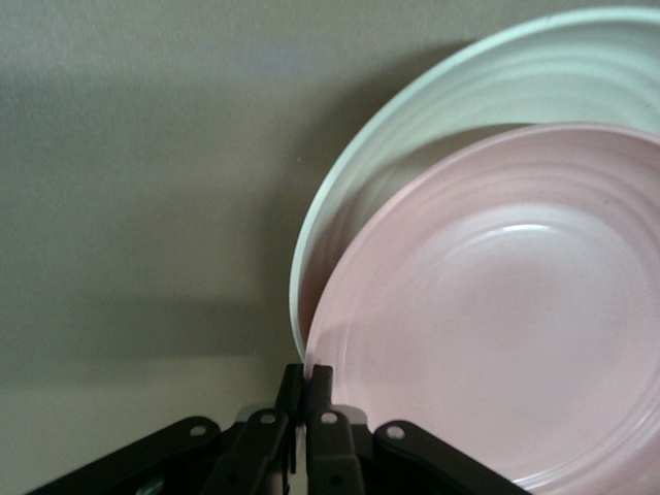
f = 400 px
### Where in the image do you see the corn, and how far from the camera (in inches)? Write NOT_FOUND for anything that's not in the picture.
NOT_FOUND

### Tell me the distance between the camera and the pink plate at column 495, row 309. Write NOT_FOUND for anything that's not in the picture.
7.3 inches

